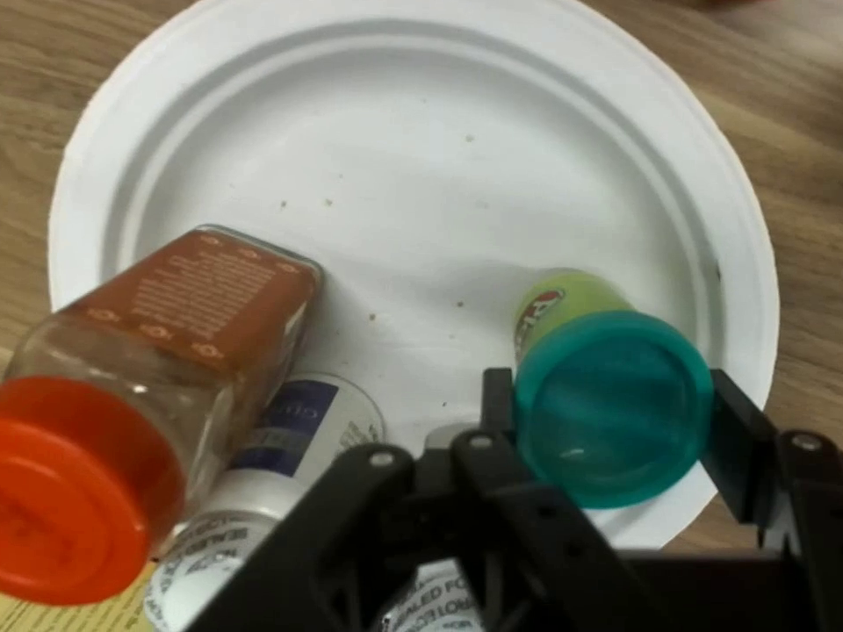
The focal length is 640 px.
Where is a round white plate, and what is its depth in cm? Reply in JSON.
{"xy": [456, 143], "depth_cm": 18.8}
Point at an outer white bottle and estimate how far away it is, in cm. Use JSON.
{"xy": [320, 420], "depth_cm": 19.9}
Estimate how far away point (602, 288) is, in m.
0.184
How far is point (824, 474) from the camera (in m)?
0.112
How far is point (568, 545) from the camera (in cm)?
8.9
